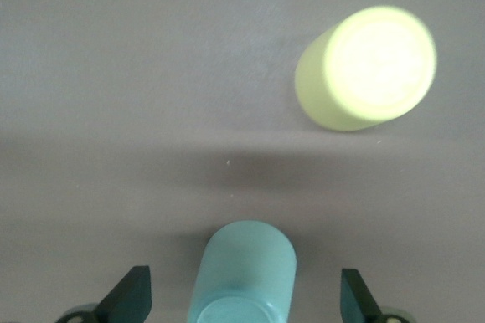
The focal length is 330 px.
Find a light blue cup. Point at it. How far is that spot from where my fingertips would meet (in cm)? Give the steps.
Where the fingertips would meet: pixel (248, 276), depth ~ 16.4 cm
Light blue cup: pixel (245, 283), depth ~ 17.8 cm
Forward = object depth - fingertip depth = 17.8 - 16.4 = 1.4 cm
Right of the fingertips ~ -0.3 cm
Down from the fingertips ~ 0.9 cm
Total distance = sqrt(forward**2 + right**2 + down**2) = sqrt(1.4**2 + (-0.3)**2 + 0.9**2) = 1.7 cm
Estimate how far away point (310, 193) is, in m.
0.25
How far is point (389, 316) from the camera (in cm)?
10.8
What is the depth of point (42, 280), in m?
0.27
